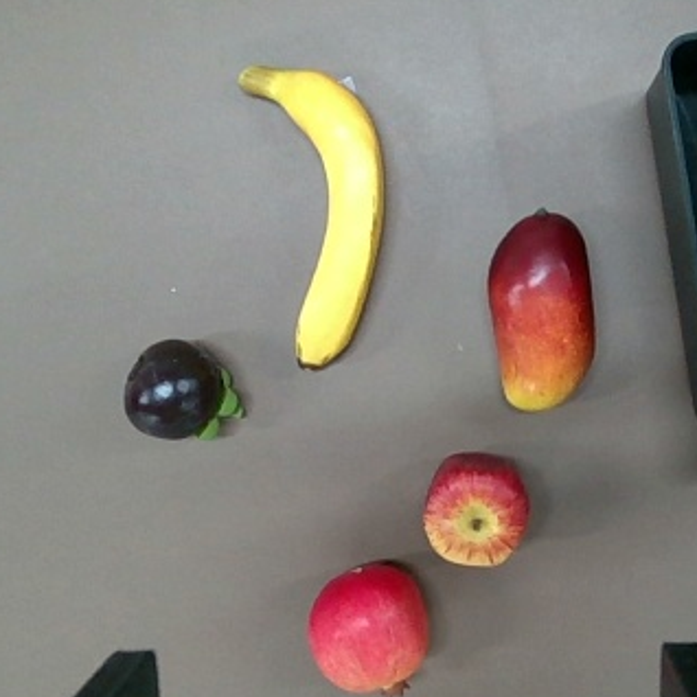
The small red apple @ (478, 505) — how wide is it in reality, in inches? It measures about 2.4 inches.
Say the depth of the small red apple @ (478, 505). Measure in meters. I'd say 0.512 meters.
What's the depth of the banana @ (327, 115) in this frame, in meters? About 0.512 meters from the camera.
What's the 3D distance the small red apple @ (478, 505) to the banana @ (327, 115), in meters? Looks like 0.252 meters.
